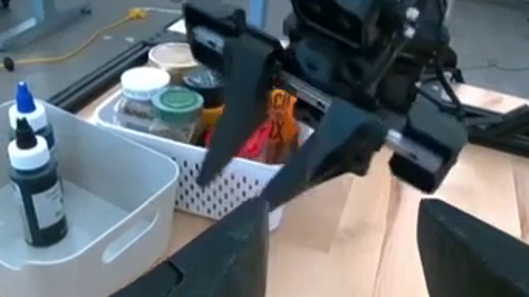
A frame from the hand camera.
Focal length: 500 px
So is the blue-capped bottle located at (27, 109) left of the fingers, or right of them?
That's left.

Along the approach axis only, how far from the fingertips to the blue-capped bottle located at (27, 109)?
Approximately 29.6 cm.

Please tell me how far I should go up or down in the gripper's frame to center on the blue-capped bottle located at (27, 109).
Move 6.2 cm down.

